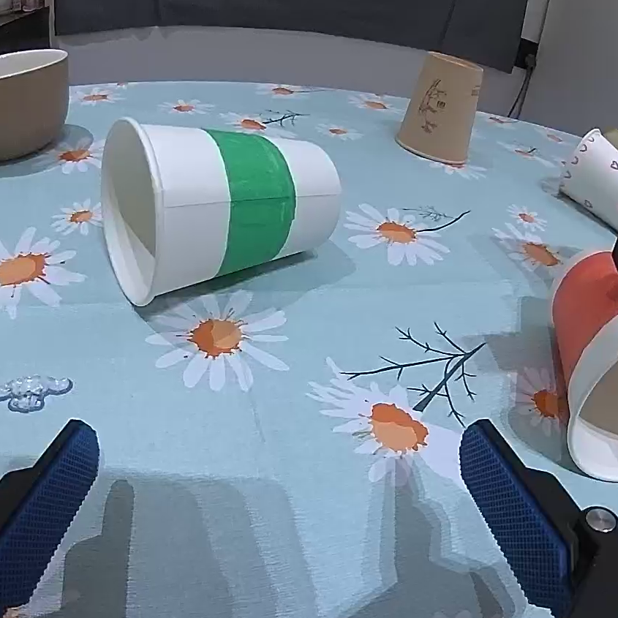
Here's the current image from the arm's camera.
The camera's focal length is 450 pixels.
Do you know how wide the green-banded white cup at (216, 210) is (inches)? 2.3 inches
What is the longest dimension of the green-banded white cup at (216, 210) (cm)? 10.6 centimeters
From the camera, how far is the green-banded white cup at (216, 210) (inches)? 6.1 inches
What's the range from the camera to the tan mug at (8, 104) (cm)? 24.1 centimeters
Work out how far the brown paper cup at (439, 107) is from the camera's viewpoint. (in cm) 33.3 centimeters
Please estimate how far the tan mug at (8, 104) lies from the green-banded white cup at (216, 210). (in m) 0.204 meters
